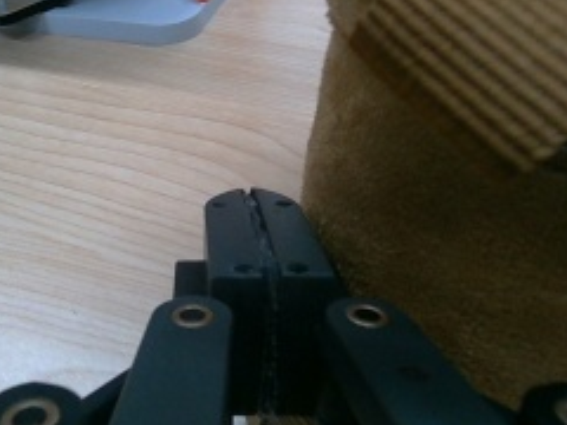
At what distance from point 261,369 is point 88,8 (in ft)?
0.92

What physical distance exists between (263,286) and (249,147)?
0.15 m

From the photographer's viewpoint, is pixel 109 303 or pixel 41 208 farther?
pixel 41 208

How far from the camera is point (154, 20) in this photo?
0.905 ft

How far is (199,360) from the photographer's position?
6.2 cm

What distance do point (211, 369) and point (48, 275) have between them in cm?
13.3

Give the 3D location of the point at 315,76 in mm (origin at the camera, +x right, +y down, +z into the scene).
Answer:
(15, -67, 258)

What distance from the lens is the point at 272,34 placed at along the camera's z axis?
28.7cm

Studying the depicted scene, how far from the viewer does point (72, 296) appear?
6.49 inches

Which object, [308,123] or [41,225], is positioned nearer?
[41,225]

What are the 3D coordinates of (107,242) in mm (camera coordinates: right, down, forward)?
(-64, 11, 181)

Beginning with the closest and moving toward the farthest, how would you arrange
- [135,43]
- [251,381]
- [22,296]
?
[251,381] → [22,296] → [135,43]

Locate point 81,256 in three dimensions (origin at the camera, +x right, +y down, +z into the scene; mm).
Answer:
(-72, 16, 176)

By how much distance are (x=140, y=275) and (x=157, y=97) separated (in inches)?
4.18

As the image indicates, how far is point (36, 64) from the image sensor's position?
264mm

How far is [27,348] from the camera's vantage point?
0.495 feet

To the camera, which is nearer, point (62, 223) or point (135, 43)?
point (62, 223)

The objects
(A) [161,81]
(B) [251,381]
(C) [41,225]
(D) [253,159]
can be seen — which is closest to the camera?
(B) [251,381]

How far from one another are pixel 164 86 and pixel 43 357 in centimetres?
14.9

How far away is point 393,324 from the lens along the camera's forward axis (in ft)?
0.23

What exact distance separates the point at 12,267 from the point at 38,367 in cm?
4.3

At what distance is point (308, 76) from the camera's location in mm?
258

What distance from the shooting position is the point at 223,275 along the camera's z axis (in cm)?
7.8
